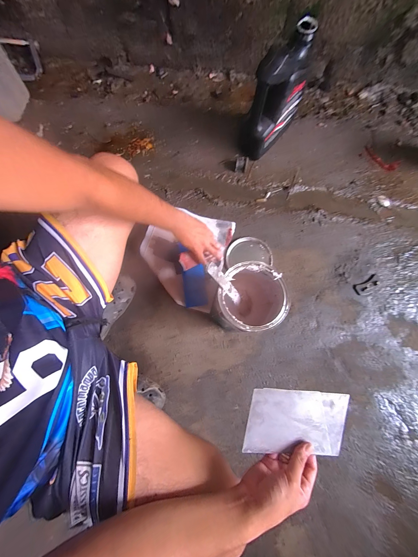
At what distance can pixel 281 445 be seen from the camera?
1.128 feet

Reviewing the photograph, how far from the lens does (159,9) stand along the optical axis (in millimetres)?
747

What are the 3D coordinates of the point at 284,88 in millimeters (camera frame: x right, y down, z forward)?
(200, -505, 593)

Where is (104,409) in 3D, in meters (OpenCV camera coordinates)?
(-0.182, 0.228, 0.361)

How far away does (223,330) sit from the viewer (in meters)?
0.666

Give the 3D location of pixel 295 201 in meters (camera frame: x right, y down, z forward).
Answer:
(0.298, -0.266, 0.758)

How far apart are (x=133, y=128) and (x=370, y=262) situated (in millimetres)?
962

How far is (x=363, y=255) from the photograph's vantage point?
2.343 feet

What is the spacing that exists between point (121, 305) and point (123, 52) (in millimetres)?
1009

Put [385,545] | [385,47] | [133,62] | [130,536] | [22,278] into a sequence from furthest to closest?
[133,62], [385,47], [385,545], [22,278], [130,536]

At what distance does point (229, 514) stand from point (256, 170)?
87.7cm

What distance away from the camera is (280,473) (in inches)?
12.37

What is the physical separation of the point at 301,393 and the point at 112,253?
454 mm

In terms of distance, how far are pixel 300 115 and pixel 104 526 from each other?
119.6 centimetres

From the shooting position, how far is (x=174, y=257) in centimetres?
70.6

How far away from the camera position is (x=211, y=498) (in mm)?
301

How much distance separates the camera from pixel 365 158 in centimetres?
78.0

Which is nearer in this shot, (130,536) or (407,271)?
(130,536)

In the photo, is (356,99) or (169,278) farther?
(356,99)

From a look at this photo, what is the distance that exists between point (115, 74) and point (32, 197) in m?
1.032

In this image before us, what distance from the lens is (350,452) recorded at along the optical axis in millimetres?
594

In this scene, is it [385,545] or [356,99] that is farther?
[356,99]

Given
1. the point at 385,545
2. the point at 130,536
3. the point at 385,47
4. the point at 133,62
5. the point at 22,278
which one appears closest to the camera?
the point at 130,536
